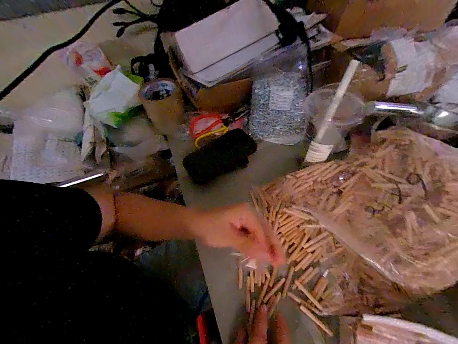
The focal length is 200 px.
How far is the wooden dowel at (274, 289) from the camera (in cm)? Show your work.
Opposite edges: (285, 278), (263, 301)
Actual span ≈ 5.0 cm
Span in pixels = sqrt((285 - 263)^2 + (301 - 278)^2) = 32 px
Depth = focal length * actual span / span in pixels = 200 * 5.0 / 32 = 31.2 cm
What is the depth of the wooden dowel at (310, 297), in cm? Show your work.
Opposite edges: (294, 280), (322, 310)
Actual span ≈ 6.3 cm
Span in pixels = sqrt((322 - 294)^2 + (310 - 280)^2) = 41 px
Depth = focal length * actual span / span in pixels = 200 * 6.3 / 41 = 30.7 cm
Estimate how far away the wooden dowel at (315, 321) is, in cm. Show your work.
Opposite edges: (300, 305), (333, 335)
Actual span ≈ 6.5 cm
Span in pixels = sqrt((333 - 300)^2 + (335 - 305)^2) = 45 px
Depth = focal length * actual span / span in pixels = 200 * 6.5 / 45 = 28.9 cm
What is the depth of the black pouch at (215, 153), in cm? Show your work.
Opposite edges: (187, 174), (254, 140)
Actual span ≈ 20.1 cm
Span in pixels = sqrt((254 - 187)^2 + (174 - 140)^2) = 75 px
Depth = focal length * actual span / span in pixels = 200 * 20.1 / 75 = 53.6 cm
